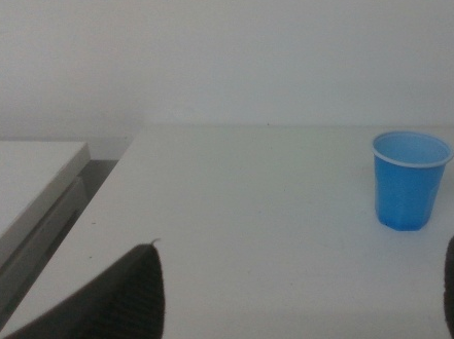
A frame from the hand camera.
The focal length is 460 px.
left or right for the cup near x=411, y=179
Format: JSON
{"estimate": "right"}

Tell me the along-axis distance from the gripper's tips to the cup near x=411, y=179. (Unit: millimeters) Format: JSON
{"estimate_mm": 258}

